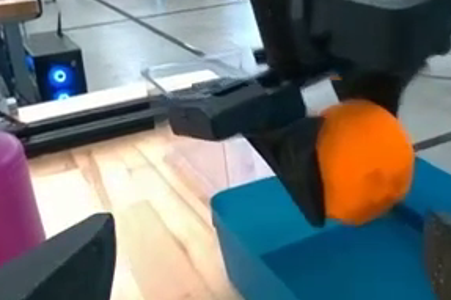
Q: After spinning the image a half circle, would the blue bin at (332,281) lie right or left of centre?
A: left
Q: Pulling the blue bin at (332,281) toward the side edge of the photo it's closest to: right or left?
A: right
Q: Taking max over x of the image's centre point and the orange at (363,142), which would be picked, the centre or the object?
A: the object
